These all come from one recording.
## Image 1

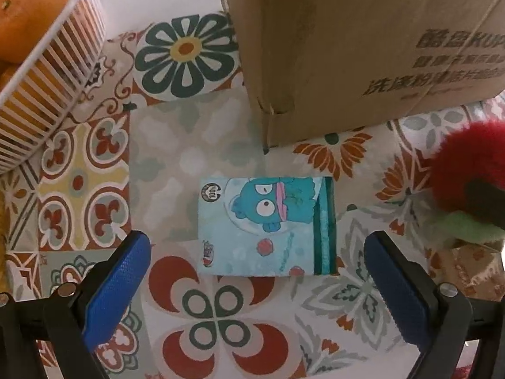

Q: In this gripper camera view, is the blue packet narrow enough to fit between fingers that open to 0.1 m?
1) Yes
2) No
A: 1)
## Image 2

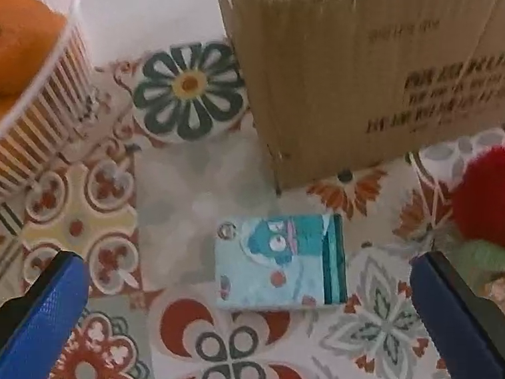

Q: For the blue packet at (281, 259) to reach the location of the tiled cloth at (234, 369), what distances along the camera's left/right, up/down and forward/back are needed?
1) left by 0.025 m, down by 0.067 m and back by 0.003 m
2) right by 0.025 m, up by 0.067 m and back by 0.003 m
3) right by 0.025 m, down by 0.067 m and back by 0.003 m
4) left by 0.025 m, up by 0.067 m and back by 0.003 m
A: 1)
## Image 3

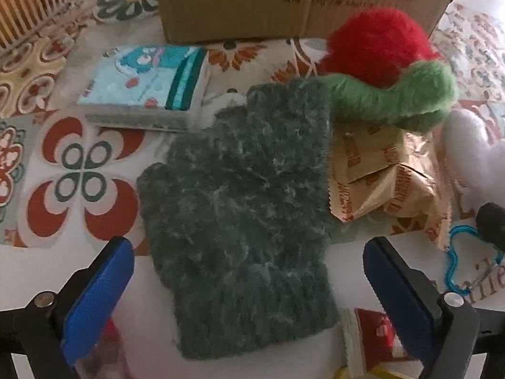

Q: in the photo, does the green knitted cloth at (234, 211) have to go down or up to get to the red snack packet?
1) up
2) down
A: 2)
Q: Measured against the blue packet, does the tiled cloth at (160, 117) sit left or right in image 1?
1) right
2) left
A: 2)
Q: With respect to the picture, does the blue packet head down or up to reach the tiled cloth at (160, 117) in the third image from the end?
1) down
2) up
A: 2)
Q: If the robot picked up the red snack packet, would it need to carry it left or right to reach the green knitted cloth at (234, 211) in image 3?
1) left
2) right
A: 1)
